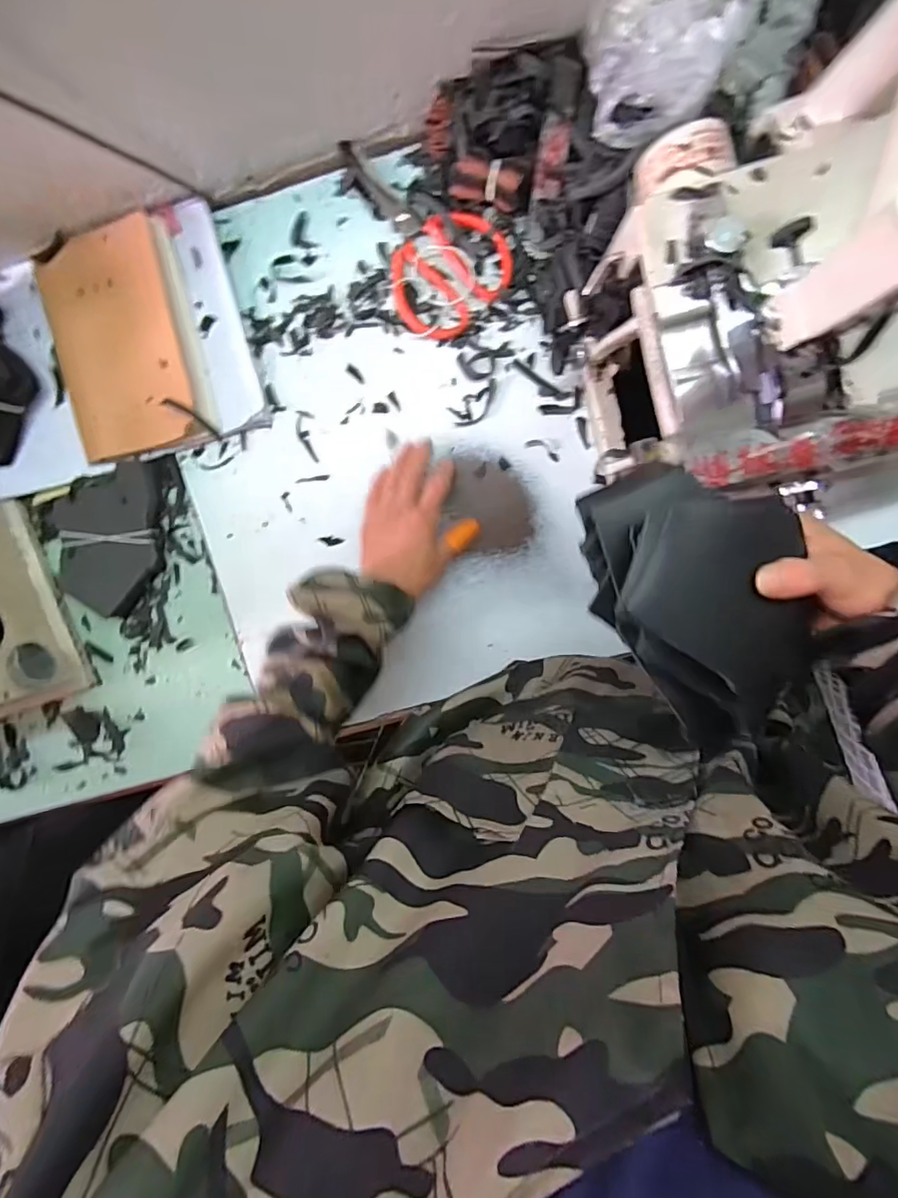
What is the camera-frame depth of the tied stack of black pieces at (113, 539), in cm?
54.9
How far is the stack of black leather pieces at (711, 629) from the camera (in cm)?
31.1
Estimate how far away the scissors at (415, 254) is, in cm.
50.7
